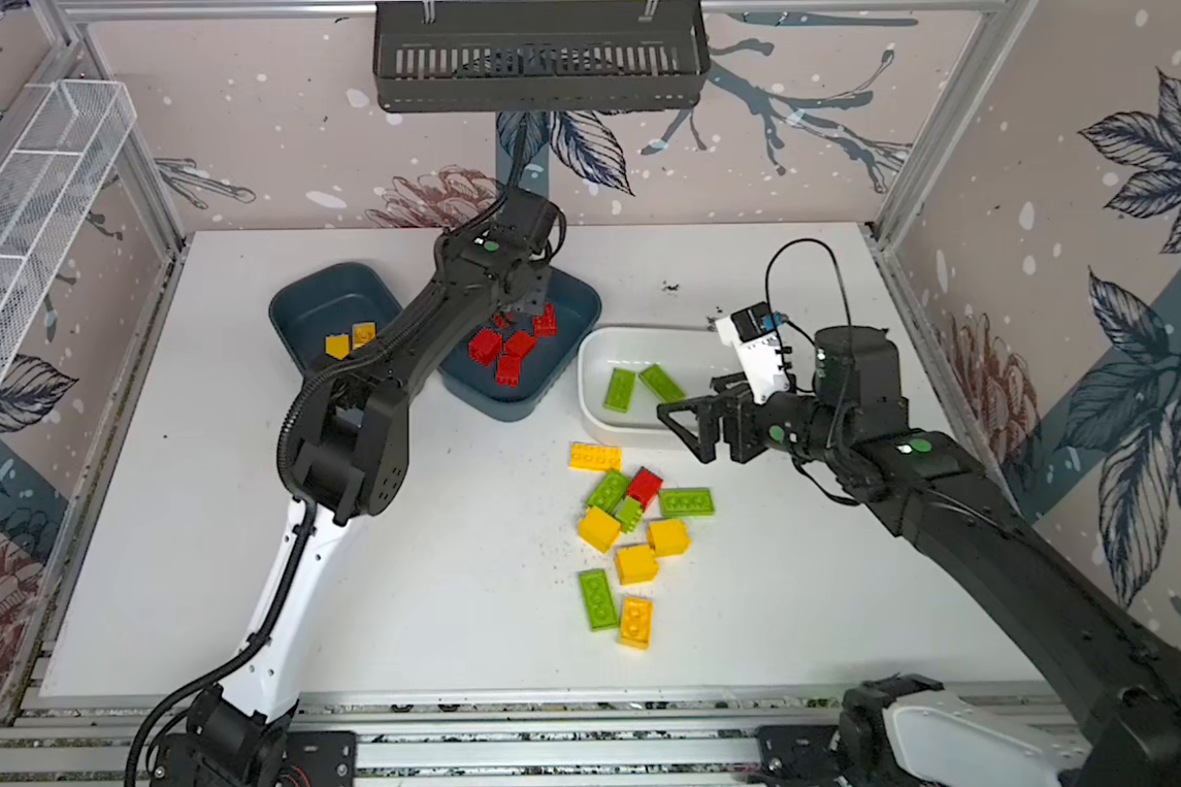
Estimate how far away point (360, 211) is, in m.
1.269
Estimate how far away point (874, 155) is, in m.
1.189
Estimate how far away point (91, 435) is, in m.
1.056
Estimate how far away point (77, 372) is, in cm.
102.3
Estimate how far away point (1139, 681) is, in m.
0.423
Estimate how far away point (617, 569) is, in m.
0.875
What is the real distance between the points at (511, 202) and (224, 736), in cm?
58.2
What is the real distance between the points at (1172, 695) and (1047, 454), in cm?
59.3
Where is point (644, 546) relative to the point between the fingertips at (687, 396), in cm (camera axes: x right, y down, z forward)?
-3.5, 18.4, 6.0
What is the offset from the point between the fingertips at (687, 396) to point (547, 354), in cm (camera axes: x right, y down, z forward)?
-13.8, -3.1, 21.0
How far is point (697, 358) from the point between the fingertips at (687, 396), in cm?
25.8
